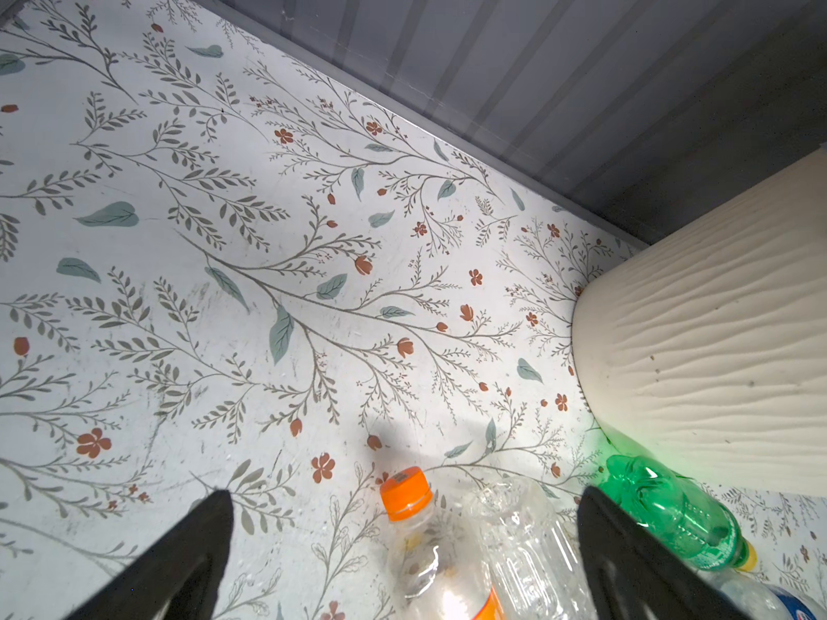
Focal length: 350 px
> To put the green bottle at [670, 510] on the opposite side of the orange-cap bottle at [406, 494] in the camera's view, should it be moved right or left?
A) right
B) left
B)
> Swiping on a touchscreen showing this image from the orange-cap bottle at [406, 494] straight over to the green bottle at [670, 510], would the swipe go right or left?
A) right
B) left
A)
